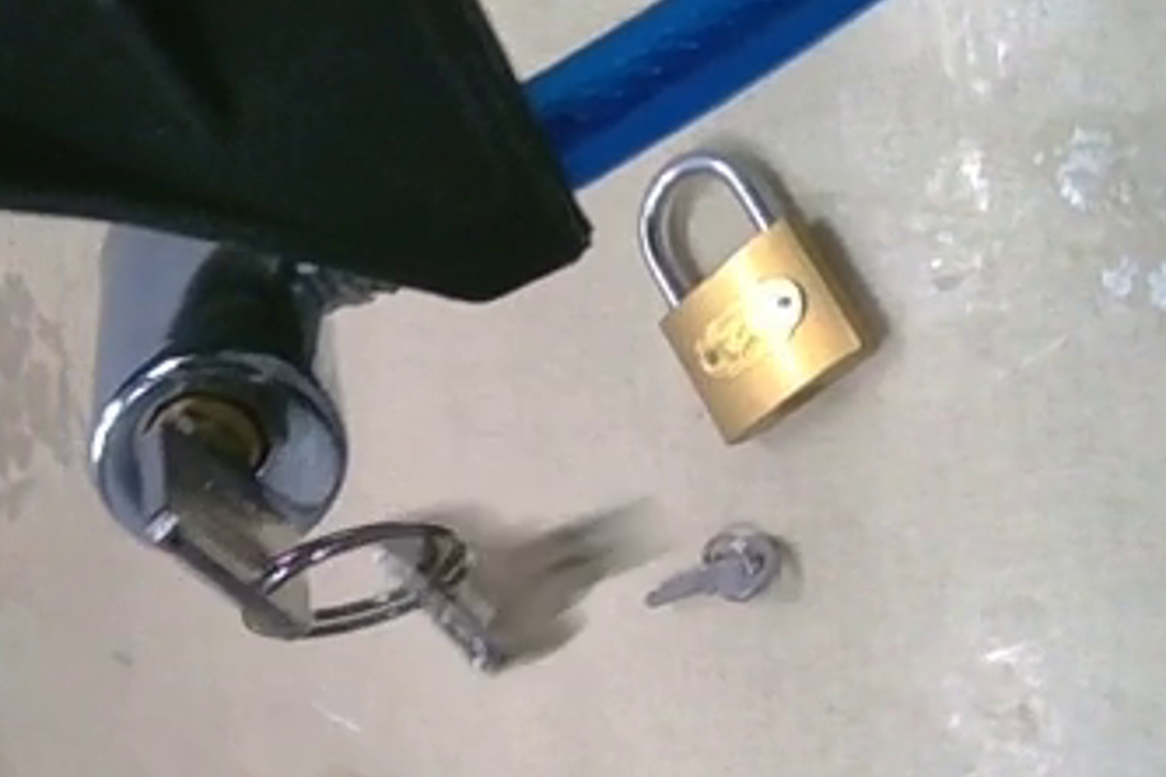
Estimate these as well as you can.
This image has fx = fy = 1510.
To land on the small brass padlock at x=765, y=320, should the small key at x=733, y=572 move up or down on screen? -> Up.
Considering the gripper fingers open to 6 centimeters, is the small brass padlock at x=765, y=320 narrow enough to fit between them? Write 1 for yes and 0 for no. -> 1
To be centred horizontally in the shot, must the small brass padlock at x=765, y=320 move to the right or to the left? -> Left.
